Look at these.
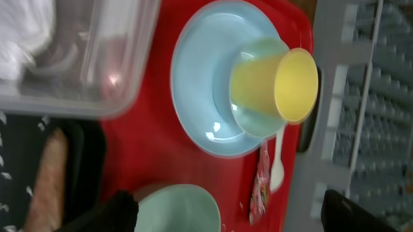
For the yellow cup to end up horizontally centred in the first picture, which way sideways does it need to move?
left
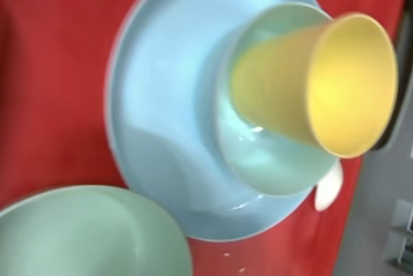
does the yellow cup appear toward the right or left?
right
